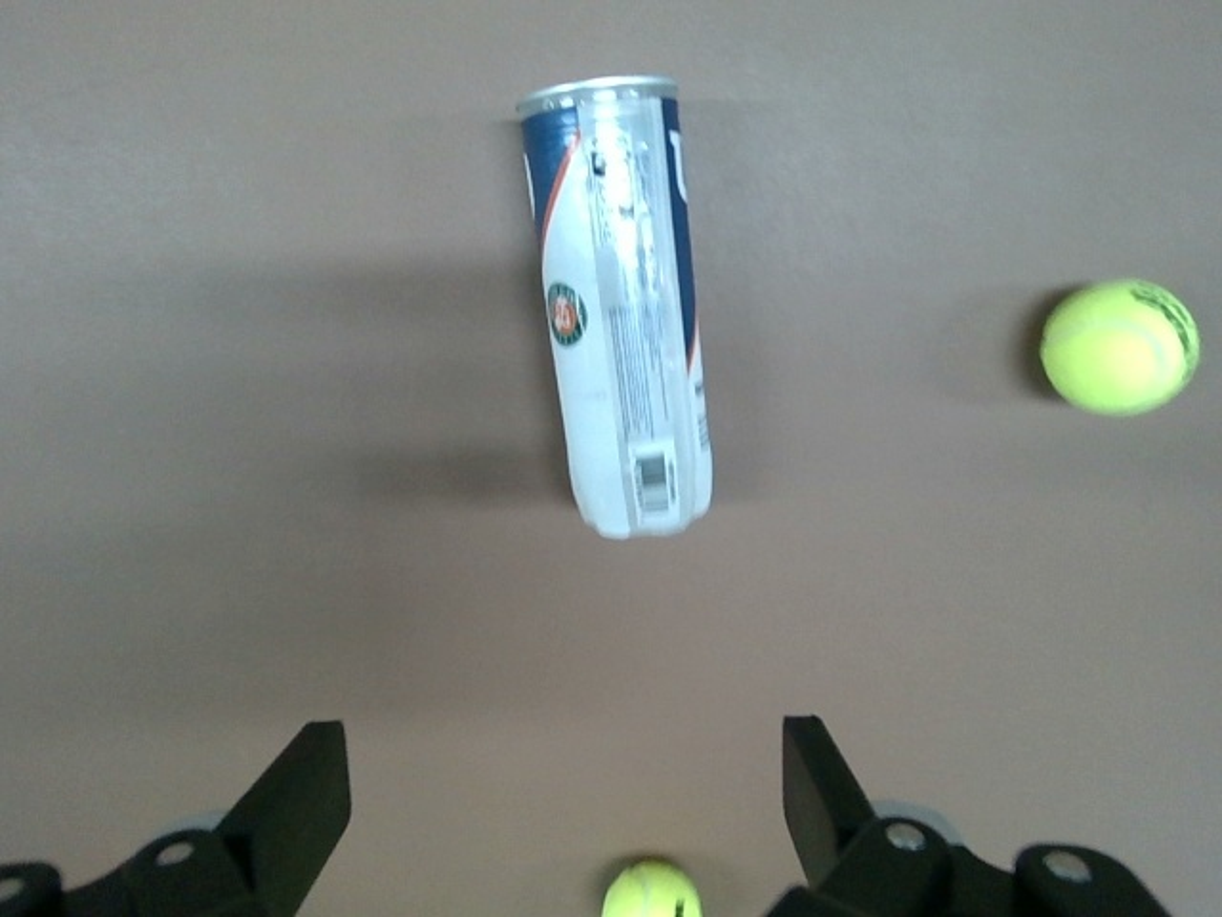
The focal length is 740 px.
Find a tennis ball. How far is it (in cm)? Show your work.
Pixel: (1121, 342)
Opposite edges: (1119, 281), (1119, 413)
Span in the image = 413 − 281 = 132 px
Physical span ≈ 6.5 cm
Distance from the camera = focal length × physical span / span in the image = 740 × 6.5 / 132 = 36.4 cm
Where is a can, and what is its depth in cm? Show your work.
Pixel: (604, 142)
Opposite edges: (595, 78), (639, 533)
Span in the image = √((639 − 595)² + (533 − 78)²) = 457 px
Physical span ≈ 20.3 cm
Distance from the camera = focal length × physical span / span in the image = 740 × 20.3 / 457 = 32.9 cm
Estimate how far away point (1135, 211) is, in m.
0.384
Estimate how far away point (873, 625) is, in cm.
45.8
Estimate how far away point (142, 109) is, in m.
0.374
